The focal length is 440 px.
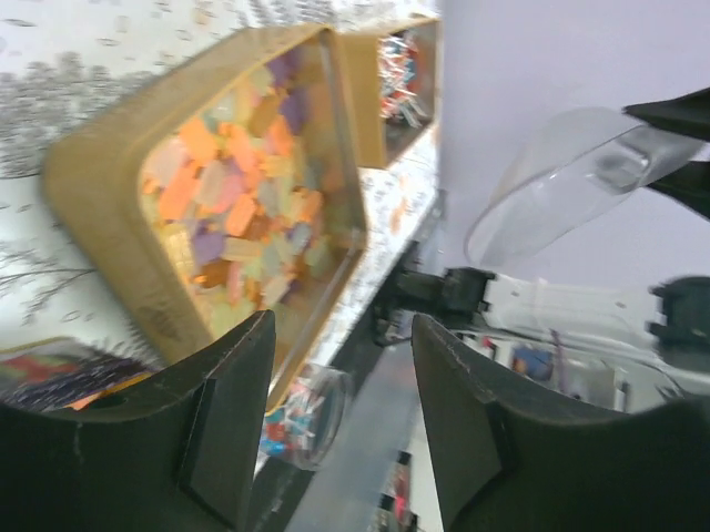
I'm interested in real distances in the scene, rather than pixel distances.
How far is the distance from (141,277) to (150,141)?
61 millimetres

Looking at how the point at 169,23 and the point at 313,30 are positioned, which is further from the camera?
the point at 313,30

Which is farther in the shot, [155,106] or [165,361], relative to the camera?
[165,361]

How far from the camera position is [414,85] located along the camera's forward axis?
533 mm

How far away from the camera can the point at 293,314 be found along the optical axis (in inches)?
13.41

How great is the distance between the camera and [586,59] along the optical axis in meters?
0.652

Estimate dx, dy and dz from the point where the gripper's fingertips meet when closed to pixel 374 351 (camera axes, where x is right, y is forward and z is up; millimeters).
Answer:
(43, 491, -102)

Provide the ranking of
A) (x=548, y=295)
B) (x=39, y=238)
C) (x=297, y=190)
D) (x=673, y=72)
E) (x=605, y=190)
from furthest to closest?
(x=673, y=72) → (x=548, y=295) → (x=297, y=190) → (x=605, y=190) → (x=39, y=238)

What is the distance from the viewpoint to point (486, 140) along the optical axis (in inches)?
30.57

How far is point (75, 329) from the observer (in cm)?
20.3

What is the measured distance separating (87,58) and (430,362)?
0.627 ft

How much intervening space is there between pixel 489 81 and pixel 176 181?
650mm

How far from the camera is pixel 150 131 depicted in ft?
0.550

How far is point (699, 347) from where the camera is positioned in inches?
17.55

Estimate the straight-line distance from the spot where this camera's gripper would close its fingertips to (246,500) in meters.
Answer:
0.061

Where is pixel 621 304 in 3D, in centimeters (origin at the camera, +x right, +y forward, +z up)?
(31.9, 50.0, -4.0)

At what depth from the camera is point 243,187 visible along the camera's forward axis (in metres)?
0.275

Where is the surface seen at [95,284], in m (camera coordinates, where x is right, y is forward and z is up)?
(-0.121, 0.208, -0.007)

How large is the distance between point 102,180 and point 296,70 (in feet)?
0.596

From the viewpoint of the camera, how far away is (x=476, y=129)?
2.536 ft

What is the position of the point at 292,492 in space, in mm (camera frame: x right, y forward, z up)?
(-57, 455, -234)

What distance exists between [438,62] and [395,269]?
0.287 meters

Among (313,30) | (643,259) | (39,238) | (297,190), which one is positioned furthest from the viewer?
(643,259)

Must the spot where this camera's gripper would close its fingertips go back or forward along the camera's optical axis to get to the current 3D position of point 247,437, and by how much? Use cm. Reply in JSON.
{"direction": "back", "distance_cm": 3.9}

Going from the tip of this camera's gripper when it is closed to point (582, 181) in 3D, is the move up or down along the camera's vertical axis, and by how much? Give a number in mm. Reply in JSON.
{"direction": "up", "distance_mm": 58}

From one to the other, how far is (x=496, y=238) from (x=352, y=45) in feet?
0.796

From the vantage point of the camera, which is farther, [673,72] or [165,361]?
[673,72]
